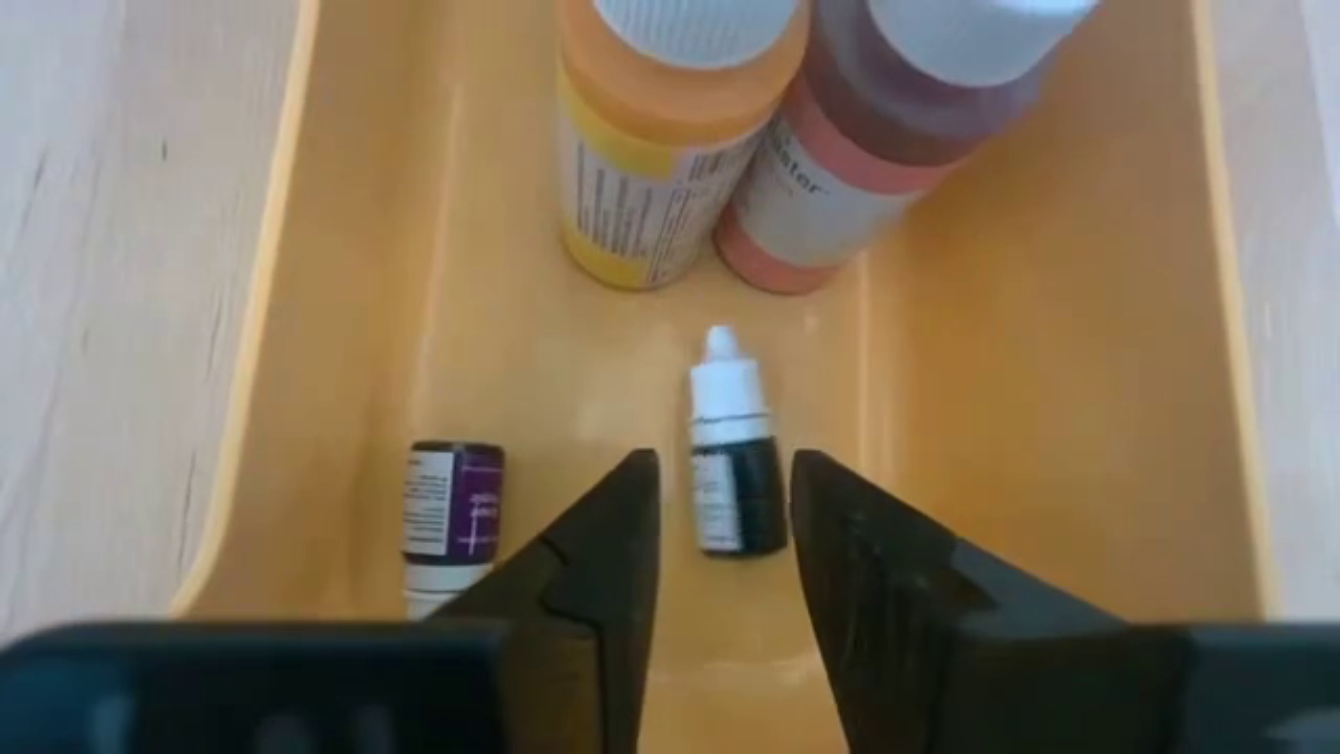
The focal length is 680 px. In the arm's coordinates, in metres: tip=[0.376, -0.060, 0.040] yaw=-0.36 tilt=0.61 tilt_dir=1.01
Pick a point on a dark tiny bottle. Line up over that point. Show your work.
Dark tiny bottle: pixel (731, 453)
Spot straight below the gripper: (697, 504)
Offset right in the image ≈ 0.007 m
Offset up in the image ≈ 0.010 m
Image right, in the arm's axes = (cos(yaw), sin(yaw)) = (cos(-0.36), sin(-0.36)) = (0.936, -0.352)
Image up, in the arm's axes = (-sin(yaw), cos(yaw)) = (0.352, 0.936)
Move = offset right × image right + offset up × image up = 0.007 × (0.936, -0.352) + 0.010 × (0.352, 0.936) = (0.010, 0.007) m
New position = tip + move = (0.376, -0.060) + (0.010, 0.007) = (0.386, -0.053) m
Length of the move = √(0.010² + 0.007²) = 0.012 m
Lined up already (within 0.02 m)? 0.012 < 0.02, so yes
